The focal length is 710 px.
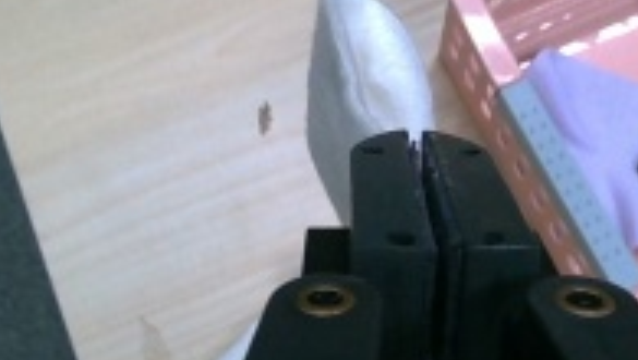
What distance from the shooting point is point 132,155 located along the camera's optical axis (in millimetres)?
328

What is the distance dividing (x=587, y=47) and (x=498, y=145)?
2.96 inches

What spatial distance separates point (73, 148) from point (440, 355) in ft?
0.897

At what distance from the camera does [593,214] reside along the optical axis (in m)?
0.224

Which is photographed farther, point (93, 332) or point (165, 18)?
point (165, 18)

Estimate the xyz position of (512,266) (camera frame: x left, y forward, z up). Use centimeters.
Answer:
(-2.3, 8.3, -1.0)

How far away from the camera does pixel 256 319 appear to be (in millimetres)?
302

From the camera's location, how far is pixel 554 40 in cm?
33.3

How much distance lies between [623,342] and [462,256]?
2.2 cm

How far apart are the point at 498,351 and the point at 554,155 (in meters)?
0.160

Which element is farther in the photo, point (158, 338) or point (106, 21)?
point (106, 21)

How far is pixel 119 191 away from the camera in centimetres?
32.2

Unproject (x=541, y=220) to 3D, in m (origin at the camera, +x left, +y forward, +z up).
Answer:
(-0.092, 0.289, -0.017)

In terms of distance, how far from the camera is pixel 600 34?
1.092 ft

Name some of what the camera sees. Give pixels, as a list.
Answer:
- sock (371,86)

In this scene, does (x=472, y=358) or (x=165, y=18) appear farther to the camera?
(x=165, y=18)

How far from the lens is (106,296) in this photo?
0.308 metres

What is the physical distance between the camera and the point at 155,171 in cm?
32.4
